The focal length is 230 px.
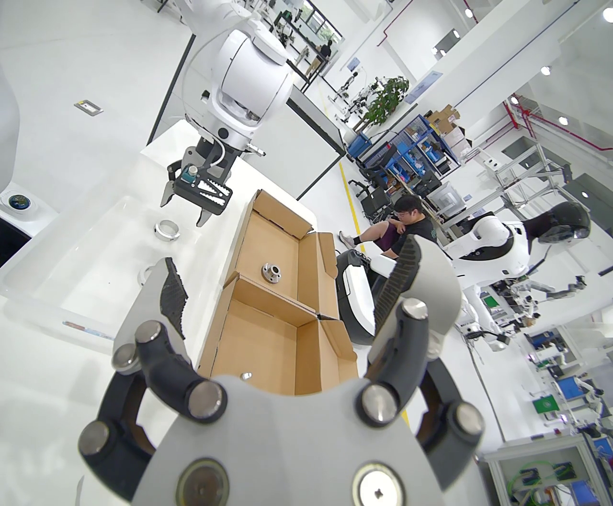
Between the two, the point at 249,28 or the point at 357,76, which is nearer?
the point at 249,28

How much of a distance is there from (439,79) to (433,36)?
2.55m

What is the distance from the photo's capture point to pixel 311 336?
0.51m

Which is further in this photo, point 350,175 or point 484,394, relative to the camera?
point 350,175

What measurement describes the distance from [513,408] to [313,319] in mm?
5028

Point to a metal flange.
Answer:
(270,273)

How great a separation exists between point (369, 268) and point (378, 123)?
4193mm

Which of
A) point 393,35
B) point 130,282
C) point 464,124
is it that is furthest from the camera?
point 393,35

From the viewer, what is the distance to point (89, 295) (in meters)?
0.32

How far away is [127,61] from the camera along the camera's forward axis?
2023mm

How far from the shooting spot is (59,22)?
1.75m

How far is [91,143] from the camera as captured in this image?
129.6cm

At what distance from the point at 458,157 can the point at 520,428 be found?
4.64 meters

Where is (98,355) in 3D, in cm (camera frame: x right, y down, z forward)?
(-25.5, 14.7, 29.2)

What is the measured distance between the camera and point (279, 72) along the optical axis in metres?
0.30

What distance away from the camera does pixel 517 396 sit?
11.889 ft

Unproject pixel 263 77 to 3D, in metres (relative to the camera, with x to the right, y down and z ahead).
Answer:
(-0.042, -0.214, 0.295)

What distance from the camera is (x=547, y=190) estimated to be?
3960mm

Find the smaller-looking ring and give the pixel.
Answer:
[167, 228]
